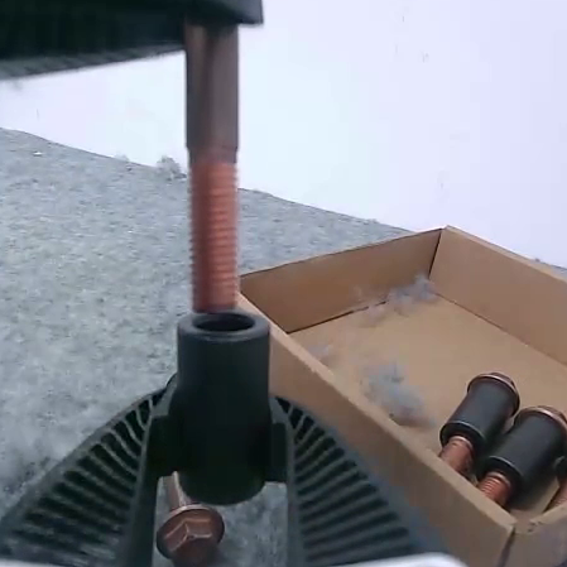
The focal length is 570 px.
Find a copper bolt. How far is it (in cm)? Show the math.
Location: (212, 196)
Opposite edges: (211, 24), (212, 312)
Apparent size = √((212 - 211)² + (312 - 24)²) = 288 px
Real size ≈ 5.2 cm
Distance from the camera = focal length × real size / apparent size = 570 × 5.2 / 288 = 10.3 cm
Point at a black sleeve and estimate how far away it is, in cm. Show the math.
Location: (220, 404)
Opposite edges: (217, 313), (217, 504)
Apparent size = 504 - 313 = 191 px
Real size ≈ 3.8 cm
Distance from the camera = focal length × real size / apparent size = 570 × 3.8 / 191 = 11.3 cm
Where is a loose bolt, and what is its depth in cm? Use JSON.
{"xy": [187, 528], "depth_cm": 17.1}
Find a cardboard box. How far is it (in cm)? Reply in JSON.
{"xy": [399, 450], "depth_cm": 16.8}
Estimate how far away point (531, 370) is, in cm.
27.8
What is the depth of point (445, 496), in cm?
15.5
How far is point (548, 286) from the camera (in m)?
0.28
